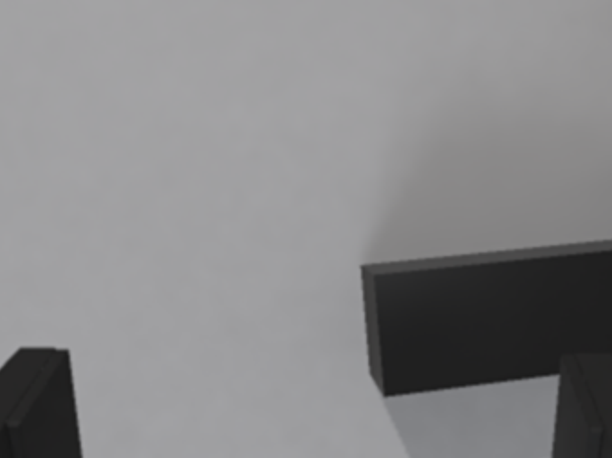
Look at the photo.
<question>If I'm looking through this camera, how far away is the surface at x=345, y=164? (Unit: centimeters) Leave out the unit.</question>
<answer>22.8</answer>
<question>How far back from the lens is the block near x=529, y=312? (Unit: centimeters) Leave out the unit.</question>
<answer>20.6</answer>
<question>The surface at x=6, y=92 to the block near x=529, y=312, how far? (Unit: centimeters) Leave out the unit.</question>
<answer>14.9</answer>
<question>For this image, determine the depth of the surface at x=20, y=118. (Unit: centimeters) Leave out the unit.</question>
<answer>22.2</answer>
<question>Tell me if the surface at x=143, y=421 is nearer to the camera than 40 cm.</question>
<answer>Yes</answer>
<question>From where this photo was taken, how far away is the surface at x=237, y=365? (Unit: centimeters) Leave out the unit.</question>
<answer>22.9</answer>
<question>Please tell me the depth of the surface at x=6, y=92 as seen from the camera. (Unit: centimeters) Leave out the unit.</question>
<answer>22.1</answer>
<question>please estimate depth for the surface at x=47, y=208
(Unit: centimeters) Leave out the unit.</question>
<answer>22.3</answer>
